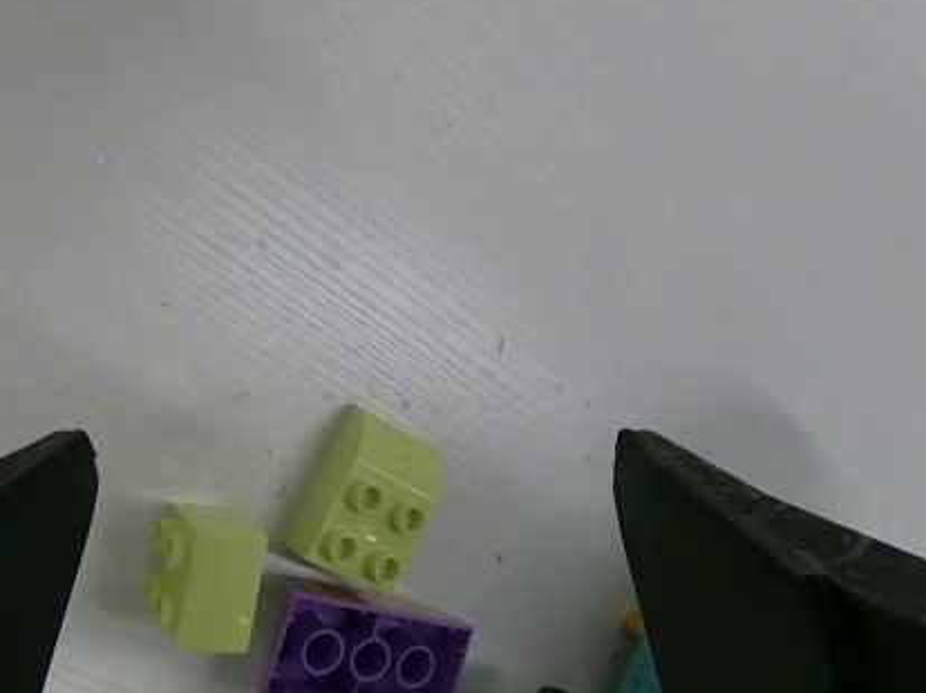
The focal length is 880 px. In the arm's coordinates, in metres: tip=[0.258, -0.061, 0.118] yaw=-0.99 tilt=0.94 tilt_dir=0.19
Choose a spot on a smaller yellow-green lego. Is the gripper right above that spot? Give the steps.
Smaller yellow-green lego: pixel (209, 553)
Spot straight below the gripper: (182, 399)
Gap right in the picture ≈ -0.003 m
Gap up in the picture ≈ -0.037 m
Picture right, in the arm's axes = (cos(yaw), sin(yaw)) = (cos(-0.99), sin(-0.99)) = (0.549, -0.836)
Picture up, in the arm's axes = (-sin(yaw), cos(yaw)) = (0.836, 0.549)
Move = gap right × picture right + gap up × picture up = -0.003 × (0.549, -0.836) + (-0.037) × (0.836, 0.549) = (-0.033, -0.018) m
New position = tip + move = (0.258, -0.061) + (-0.033, -0.018) = (0.225, -0.079) m
Length of the move = √((-0.033)² + (-0.018)²) = 0.038 m
Lined up (within 0.02 m)? 0.038 ≥ 0.02, so no
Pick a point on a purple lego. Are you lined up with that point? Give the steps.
Purple lego: pixel (383, 656)
Spot straight below the gripper: (182, 399)
Gap right in the picture ≈ 0.053 m
Gap up in the picture ≈ -0.078 m
Picture right, in the arm's axes = (cos(yaw), sin(yaw)) = (cos(-0.99), sin(-0.99)) = (0.549, -0.836)
Picture up, in the arm's axes = (-sin(yaw), cos(yaw)) = (0.836, 0.549)
Move = gap right × picture right + gap up × picture up = 0.053 × (0.549, -0.836) + (-0.078) × (0.836, 0.549) = (-0.036, -0.087) m
New position = tip + move = (0.258, -0.061) + (-0.036, -0.087) = (0.222, -0.148) m
Length of the move = √((-0.036)² + (-0.087)²) = 0.094 m
Lined up (within 0.02 m)? 0.094 ≥ 0.02, so no
